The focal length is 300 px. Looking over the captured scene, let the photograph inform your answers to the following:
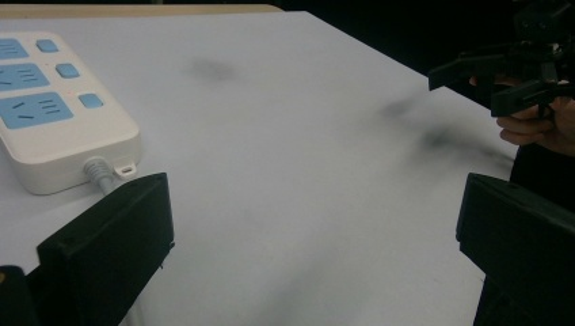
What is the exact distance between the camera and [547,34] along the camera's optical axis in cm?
28.9

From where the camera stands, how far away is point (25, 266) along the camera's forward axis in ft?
0.490

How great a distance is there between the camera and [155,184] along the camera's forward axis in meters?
0.078

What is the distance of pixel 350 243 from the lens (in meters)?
0.224

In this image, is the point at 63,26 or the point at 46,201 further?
the point at 63,26

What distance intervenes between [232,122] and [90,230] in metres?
0.240

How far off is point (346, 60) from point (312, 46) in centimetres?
6.3

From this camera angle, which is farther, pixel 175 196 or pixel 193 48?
pixel 193 48

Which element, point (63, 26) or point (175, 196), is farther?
point (63, 26)

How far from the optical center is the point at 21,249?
0.157 m

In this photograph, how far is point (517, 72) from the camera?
1.016 ft

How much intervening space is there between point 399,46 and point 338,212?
0.650 metres

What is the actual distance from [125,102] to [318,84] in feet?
0.788

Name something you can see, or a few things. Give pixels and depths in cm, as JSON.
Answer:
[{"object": "strip", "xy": [54, 109], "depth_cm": 19.7}]

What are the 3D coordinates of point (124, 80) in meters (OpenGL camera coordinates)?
(-0.162, 0.082, -0.290)

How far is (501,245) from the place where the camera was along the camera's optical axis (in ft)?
0.235

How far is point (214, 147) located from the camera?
25.8cm

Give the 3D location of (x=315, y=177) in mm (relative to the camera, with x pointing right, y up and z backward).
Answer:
(25, -13, -267)
